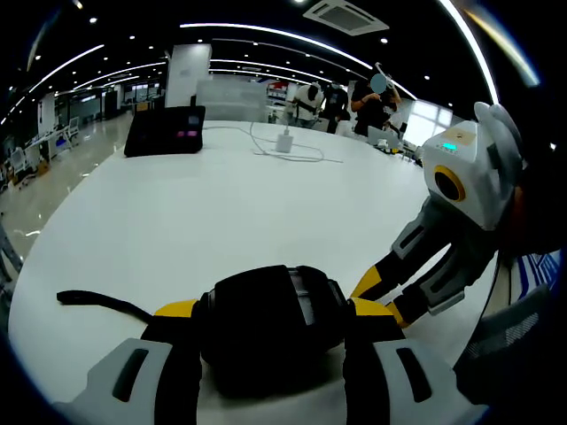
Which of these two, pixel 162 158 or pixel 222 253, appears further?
pixel 162 158

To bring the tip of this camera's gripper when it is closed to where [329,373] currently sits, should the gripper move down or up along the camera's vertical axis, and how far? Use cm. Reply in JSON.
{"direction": "down", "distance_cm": 6.7}

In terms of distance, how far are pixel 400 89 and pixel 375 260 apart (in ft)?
22.013

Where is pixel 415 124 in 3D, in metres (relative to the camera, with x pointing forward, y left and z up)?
(4.259, -4.339, 2.905)

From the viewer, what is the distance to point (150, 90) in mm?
3344

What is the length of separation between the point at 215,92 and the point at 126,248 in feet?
3.586

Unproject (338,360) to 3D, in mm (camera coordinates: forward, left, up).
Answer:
(116, -50, -121)

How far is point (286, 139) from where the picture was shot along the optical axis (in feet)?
1.656

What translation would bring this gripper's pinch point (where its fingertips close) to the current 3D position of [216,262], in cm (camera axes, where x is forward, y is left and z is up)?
(6.8, 6.9, 1.0)

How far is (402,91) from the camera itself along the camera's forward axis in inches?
160.22

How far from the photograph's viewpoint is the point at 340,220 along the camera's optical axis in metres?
0.295

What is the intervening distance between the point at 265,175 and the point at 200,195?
0.484 feet

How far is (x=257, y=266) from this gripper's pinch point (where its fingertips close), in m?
0.079

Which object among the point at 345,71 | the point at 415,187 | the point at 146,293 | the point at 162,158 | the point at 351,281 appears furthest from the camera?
the point at 345,71

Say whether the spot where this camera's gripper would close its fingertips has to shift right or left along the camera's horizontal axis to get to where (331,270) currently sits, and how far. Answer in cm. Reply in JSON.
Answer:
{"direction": "right", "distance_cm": 5.7}

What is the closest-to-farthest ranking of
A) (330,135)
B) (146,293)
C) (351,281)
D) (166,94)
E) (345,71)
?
(146,293) < (351,281) < (330,135) < (166,94) < (345,71)

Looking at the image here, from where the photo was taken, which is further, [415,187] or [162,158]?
[415,187]

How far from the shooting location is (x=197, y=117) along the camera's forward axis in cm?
42.5

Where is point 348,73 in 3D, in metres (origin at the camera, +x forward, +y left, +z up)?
(4.487, -2.240, 4.600)

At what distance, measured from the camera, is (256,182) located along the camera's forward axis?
34.7 centimetres

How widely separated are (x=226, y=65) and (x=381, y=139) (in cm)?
573.0

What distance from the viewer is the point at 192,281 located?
0.519 feet

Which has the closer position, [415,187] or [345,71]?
[415,187]

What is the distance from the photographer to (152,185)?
280mm

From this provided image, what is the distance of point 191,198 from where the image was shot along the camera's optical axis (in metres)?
0.268

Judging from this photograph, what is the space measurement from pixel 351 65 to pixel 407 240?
6018mm
